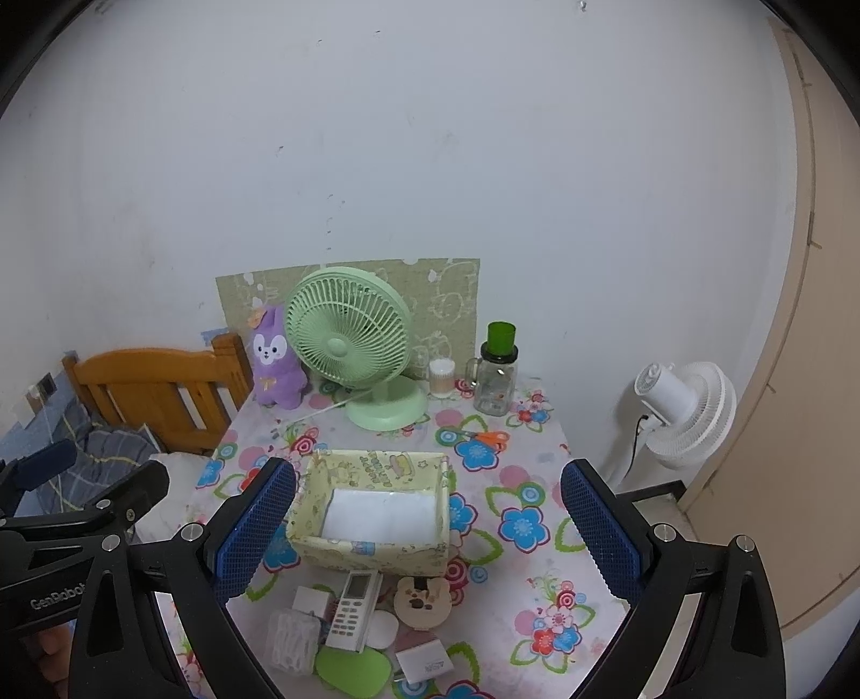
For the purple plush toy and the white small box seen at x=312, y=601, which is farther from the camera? purple plush toy
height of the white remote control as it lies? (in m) 0.041
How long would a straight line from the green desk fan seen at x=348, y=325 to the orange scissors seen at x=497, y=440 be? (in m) 0.345
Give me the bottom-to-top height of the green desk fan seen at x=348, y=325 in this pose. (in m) 0.311
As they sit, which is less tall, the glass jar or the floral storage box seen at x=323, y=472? floral storage box
